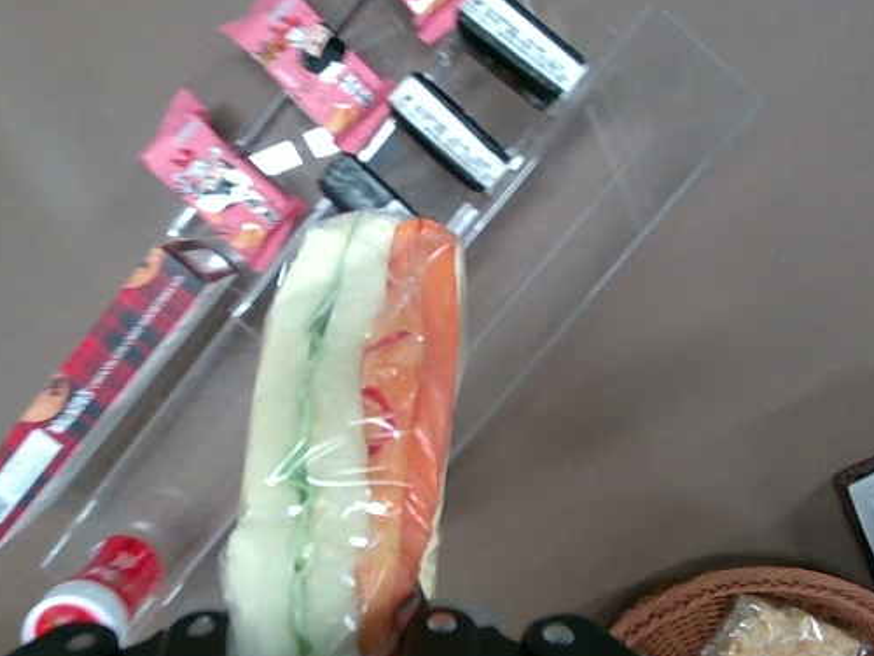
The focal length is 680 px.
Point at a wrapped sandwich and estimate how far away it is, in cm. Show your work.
Position in the image: (346, 473)
Edges: (243, 473), (443, 497)
Size in the image = sqrt((443 - 243)^2 + (497 - 473)^2) = 201 px
Real size ≈ 4.1 cm
Depth = focal length * real size / size in the image = 680 * 4.1 / 201 = 13.9 cm
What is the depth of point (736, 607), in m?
0.51
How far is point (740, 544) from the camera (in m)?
0.54
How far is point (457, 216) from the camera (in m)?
0.49
